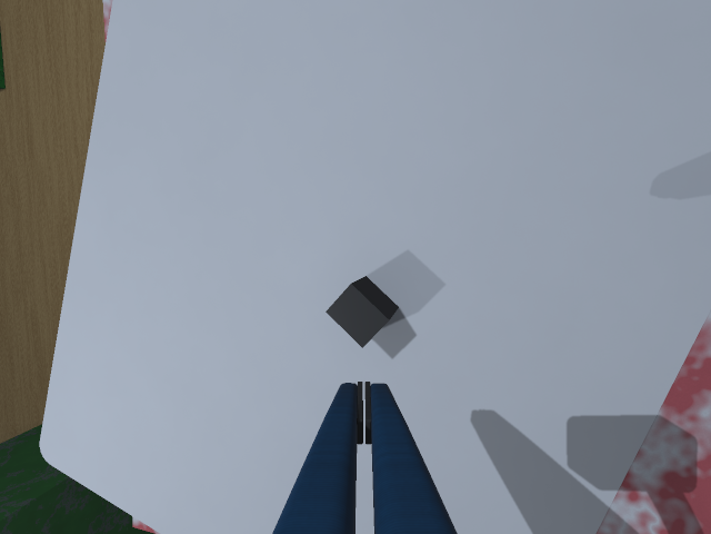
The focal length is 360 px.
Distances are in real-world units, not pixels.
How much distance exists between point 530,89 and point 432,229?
0.094 meters

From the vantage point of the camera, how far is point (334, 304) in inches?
8.12

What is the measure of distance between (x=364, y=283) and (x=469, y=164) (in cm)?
9.5

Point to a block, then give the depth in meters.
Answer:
[362, 310], 0.202 meters

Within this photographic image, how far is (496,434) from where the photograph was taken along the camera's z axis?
0.736 feet

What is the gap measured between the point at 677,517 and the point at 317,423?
219 millimetres

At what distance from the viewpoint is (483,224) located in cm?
21.5

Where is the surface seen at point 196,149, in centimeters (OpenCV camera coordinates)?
(-11.7, -8.6, 26.3)

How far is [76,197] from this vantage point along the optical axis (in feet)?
4.515

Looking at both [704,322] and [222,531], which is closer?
[704,322]

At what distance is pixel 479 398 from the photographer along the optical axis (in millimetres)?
225

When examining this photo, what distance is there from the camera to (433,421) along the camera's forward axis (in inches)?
9.22

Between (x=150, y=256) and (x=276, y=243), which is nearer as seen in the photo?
(x=276, y=243)

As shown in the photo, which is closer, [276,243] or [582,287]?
[582,287]

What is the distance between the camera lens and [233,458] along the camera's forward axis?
0.918 feet

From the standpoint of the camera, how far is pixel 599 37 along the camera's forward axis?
0.190 metres

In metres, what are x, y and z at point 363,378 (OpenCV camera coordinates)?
(0.006, 0.076, 0.244)

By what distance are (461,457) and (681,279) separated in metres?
0.162
